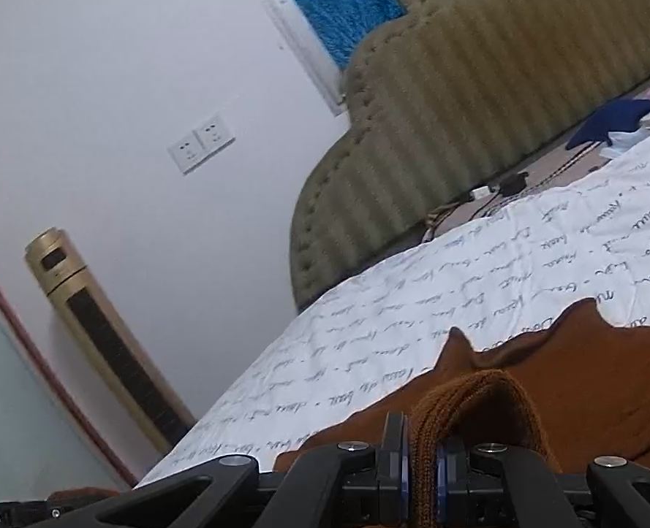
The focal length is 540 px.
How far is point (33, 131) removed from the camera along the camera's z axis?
4.660ft

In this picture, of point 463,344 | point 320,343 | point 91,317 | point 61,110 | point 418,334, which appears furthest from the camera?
point 61,110

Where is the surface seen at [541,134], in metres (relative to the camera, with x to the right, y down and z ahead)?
(0.634, -0.399, 1.508)

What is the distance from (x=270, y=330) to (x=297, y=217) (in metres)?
0.325

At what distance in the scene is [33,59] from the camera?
1.410 metres

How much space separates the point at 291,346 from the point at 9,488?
743 millimetres

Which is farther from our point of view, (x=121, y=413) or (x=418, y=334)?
(x=121, y=413)

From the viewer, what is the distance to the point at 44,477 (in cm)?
112.6

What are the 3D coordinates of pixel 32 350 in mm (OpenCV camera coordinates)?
(-869, 234, 1424)

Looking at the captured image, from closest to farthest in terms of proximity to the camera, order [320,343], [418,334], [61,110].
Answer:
[418,334] < [320,343] < [61,110]

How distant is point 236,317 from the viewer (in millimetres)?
1511

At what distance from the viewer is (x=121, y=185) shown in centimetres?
145.7

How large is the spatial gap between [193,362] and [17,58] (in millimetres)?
1087

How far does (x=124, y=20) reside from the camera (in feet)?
4.719

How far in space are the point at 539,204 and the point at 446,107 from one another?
0.836 metres

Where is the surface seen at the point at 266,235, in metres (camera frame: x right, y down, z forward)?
(-0.163, -0.079, 1.505)

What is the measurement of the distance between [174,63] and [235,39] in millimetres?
187

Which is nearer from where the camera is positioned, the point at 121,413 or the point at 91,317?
the point at 91,317

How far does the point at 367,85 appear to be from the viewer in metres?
1.456

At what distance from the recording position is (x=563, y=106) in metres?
1.510

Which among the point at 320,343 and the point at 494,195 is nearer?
the point at 320,343

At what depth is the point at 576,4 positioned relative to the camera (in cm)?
149.0

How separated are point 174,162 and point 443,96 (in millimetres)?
775
